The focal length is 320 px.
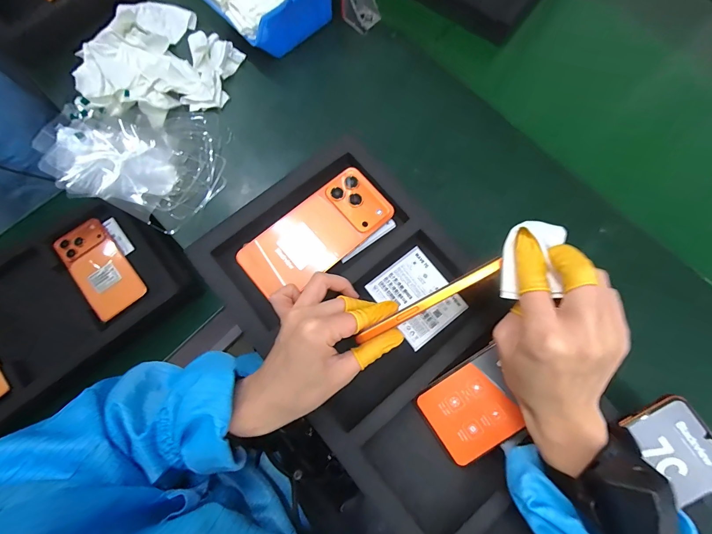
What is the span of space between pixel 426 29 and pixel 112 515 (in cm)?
58.0

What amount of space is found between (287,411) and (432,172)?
0.304m

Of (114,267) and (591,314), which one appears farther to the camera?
(114,267)

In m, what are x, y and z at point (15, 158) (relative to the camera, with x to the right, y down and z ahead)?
(-0.610, -0.194, 0.582)

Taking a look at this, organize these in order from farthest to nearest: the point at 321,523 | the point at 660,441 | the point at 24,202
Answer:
the point at 24,202 → the point at 321,523 → the point at 660,441

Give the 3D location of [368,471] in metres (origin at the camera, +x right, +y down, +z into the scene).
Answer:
(0.012, 0.188, 0.298)

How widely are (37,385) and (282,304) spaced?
0.405 metres

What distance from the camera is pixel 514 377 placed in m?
0.238

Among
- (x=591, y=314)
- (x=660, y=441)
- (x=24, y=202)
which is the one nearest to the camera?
(x=591, y=314)

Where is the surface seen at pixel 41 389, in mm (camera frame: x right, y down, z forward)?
(-421, 164, 434)

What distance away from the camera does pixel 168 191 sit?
0.368m

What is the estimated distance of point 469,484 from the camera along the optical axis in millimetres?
288

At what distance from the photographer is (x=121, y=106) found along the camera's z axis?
38.6 cm

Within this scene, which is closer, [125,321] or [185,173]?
[185,173]

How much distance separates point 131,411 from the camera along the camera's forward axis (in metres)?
0.267

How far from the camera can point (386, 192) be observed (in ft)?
1.160

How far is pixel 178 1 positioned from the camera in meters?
0.434

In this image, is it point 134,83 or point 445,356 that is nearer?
point 445,356

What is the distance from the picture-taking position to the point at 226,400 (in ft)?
0.807

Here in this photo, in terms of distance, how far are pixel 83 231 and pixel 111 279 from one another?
96mm

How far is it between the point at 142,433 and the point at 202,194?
24.5cm

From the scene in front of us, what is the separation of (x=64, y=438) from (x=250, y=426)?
0.141 meters

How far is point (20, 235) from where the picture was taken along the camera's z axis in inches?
22.24
